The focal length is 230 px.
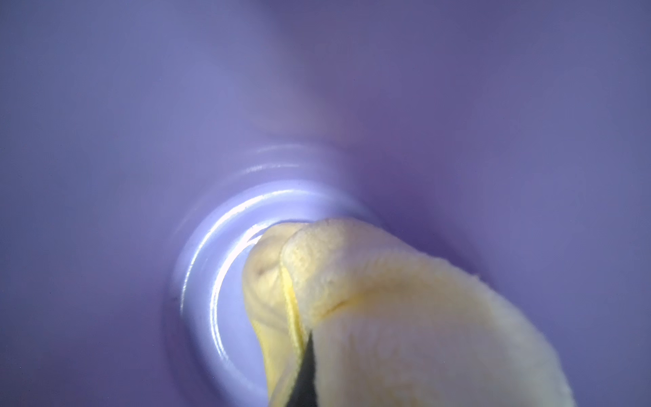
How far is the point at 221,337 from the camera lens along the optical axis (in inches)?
4.96

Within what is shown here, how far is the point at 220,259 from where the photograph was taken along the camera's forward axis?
0.124 metres

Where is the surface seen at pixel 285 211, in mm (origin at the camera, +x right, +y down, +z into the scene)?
(-22, 4, 121)

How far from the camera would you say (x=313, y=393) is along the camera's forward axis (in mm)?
62

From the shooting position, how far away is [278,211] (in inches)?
4.78

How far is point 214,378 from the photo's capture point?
0.416 ft

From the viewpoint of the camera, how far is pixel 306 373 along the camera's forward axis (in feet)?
0.213

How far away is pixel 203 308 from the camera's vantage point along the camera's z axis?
0.123 metres

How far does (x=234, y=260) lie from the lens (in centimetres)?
12.5

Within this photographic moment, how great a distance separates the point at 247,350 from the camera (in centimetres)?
12.6
